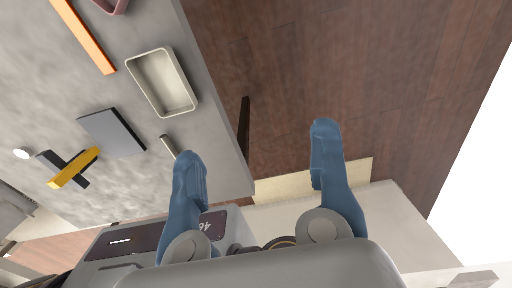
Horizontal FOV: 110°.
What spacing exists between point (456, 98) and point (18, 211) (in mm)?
3185

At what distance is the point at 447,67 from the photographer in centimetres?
112.0

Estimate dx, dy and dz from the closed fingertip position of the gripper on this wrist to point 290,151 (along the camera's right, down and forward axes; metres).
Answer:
(0.281, 0.059, 1.361)

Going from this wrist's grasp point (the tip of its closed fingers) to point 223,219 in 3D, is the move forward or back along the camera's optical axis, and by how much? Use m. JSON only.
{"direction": "forward", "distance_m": 0.186}

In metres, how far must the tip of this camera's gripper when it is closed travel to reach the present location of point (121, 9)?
0.374

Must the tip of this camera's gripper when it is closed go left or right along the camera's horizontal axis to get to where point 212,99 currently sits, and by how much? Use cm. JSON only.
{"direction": "left", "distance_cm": 10.0}

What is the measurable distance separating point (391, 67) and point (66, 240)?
3731 millimetres

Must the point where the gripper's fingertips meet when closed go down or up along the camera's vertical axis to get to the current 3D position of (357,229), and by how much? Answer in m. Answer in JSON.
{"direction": "down", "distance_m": 0.026}

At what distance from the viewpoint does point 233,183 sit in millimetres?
590

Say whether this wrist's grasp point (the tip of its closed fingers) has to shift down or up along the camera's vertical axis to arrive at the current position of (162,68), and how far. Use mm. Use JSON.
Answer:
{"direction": "up", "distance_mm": 159}

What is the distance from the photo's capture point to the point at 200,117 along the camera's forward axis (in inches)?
17.73

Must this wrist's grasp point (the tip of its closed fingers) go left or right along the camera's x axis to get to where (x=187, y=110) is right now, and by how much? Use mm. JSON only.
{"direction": "left", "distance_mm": 152}

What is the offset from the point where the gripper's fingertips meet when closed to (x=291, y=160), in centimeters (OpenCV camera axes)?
(30.0, 13.7, 141.7)

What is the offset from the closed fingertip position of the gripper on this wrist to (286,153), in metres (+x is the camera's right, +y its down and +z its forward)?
(0.251, 0.076, 1.372)

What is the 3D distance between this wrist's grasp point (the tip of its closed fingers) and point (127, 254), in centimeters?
33.6

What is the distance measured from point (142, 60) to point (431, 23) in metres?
1.412

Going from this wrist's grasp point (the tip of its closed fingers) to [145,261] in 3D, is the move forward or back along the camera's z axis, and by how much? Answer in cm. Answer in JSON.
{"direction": "forward", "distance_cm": 16.5}

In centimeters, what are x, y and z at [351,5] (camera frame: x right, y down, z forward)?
(48.9, -70.9, 93.5)

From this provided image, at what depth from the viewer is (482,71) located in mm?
1137

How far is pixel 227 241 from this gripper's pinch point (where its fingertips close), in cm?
21.7
